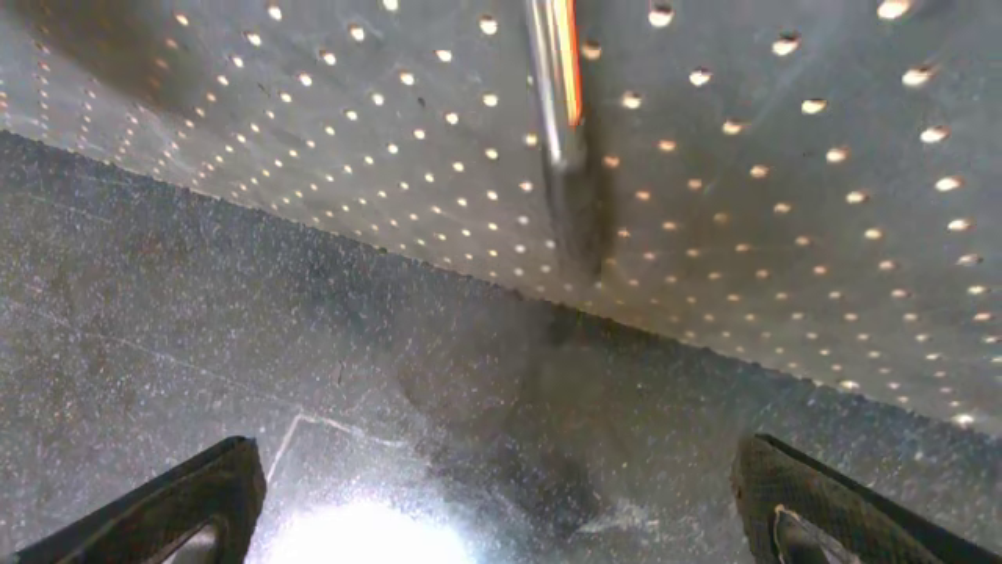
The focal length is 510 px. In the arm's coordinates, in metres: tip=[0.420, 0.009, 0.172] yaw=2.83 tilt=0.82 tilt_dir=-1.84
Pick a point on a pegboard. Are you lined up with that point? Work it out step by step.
Pegboard: pixel (814, 235)
Where the gripper would land, going straight down: (511, 453)
Offset right in the image ≈ 0.095 m
Offset up in the image ≈ 0.066 m
Image right, in the arm's axes = (cos(yaw), sin(yaw)) = (cos(2.83), sin(2.83)) = (-0.952, 0.307)
Image up, in the arm's axes = (-sin(yaw), cos(yaw)) = (-0.307, -0.952)
Move = offset right × image right + offset up × image up = 0.095 × (-0.952, 0.307) + 0.066 × (-0.307, -0.952) = (-0.111, -0.034) m
New position = tip + move = (0.420, 0.009) + (-0.111, -0.034) = (0.309, -0.025) m
Length of the move = √((-0.111)² + (-0.034)²) = 0.116 m
Lined up (within 0.02 m)? 0.116 ≥ 0.02, so no
